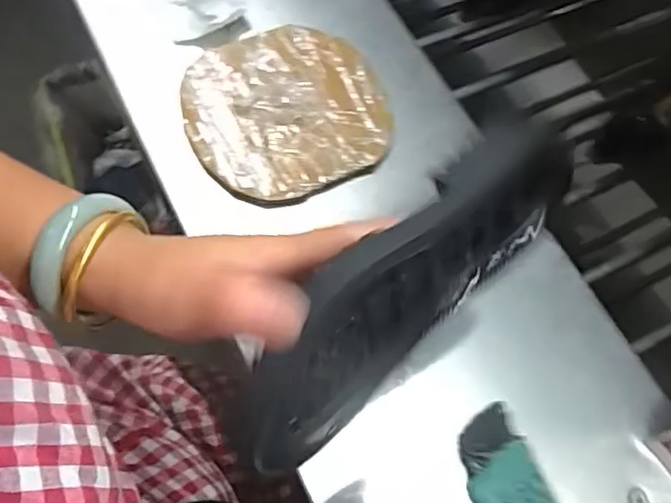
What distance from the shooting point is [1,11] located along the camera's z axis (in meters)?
1.626

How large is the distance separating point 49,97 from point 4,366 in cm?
77.0

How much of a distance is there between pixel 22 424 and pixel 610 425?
1.213 ft

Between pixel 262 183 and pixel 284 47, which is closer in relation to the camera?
pixel 262 183

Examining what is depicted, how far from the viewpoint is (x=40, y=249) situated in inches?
11.77

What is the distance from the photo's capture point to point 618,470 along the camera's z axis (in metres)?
0.416

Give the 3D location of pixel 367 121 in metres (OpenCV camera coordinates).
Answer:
(0.024, -0.100, 0.468)

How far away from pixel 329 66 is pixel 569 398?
1.015 feet

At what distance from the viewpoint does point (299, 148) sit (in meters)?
0.450

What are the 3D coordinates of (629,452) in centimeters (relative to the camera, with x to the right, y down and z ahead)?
(19.9, 13.6, 41.6)

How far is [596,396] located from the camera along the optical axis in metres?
0.431

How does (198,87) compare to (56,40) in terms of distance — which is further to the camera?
(56,40)

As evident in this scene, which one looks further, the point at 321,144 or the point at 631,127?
the point at 631,127

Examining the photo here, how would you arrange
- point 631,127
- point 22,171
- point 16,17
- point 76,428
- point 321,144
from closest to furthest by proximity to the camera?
point 76,428
point 22,171
point 321,144
point 631,127
point 16,17

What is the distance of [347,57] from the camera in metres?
0.488

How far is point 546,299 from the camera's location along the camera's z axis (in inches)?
17.45

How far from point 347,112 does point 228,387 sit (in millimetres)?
247

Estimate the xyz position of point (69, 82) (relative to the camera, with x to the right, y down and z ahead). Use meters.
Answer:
(-0.393, -0.250, 0.897)

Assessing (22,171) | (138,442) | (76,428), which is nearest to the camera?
(76,428)

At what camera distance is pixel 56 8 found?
1612mm

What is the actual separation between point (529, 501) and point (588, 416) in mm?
238

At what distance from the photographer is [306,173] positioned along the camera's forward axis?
1.460 ft

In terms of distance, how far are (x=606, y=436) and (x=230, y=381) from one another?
29.4cm
